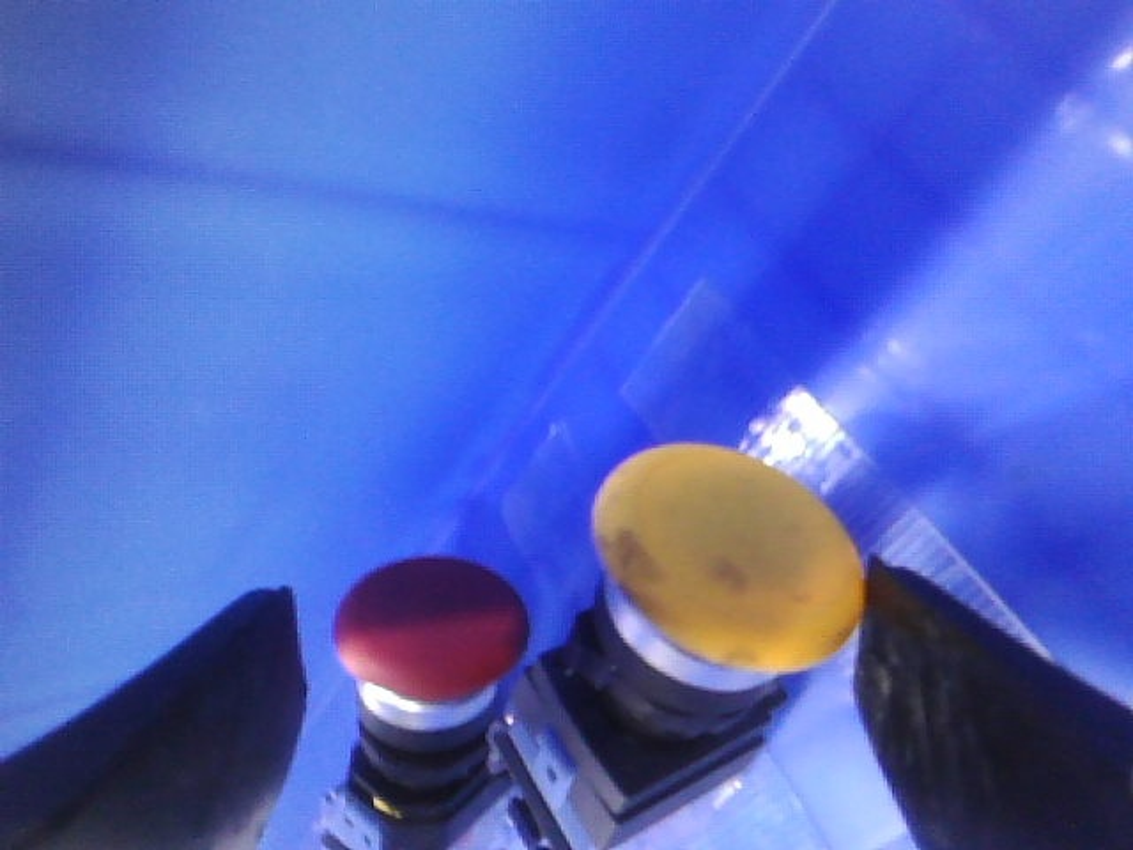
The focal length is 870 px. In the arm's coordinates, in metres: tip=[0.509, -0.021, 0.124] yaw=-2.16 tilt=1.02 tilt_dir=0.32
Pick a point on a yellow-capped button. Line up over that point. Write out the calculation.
Yellow-capped button: at (737, 562)
Spot straight below the gripper: (639, 639)
Offset right in the picture ≈ 0.012 m
Offset up in the picture ≈ 0.011 m
Picture right, in the arm's axes = (cos(yaw), sin(yaw)) = (cos(-2.16), sin(-2.16)) = (-0.556, -0.831)
Picture up, in the arm's axes = (-sin(yaw), cos(yaw)) = (0.831, -0.556)
Move = offset right × picture right + offset up × picture up = 0.012 × (-0.556, -0.831) + 0.011 × (0.831, -0.556) = (0.002, -0.016) m
Target = tip + move = (0.509, -0.021) + (0.002, -0.016) = (0.511, -0.037) m
Distance to move = √(0.002² + (-0.016)²) = 0.016 m
Lined up already (within 0.02 m)? 0.016 < 0.02, so yes
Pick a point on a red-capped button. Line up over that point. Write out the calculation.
Red-capped button: at (431, 629)
Spot straight below the gripper: (639, 639)
Offset right in the picture ≈ -0.061 m
Offset up in the picture ≈ -0.001 m
Picture right, in the arm's axes = (cos(yaw), sin(yaw)) = (cos(-2.16), sin(-2.16)) = (-0.556, -0.831)
Picture up, in the arm's axes = (-sin(yaw), cos(yaw)) = (0.831, -0.556)
Move = offset right × picture right + offset up × picture up = -0.061 × (-0.556, -0.831) + (-0.001) × (0.831, -0.556) = (0.033, 0.051) m
Target = tip + move = (0.509, -0.021) + (0.033, 0.051) = (0.542, 0.030) m
Distance to move = √(0.033² + 0.051²) = 0.061 m
Lined up already (within 0.02 m)? 0.061 ≥ 0.02, so no
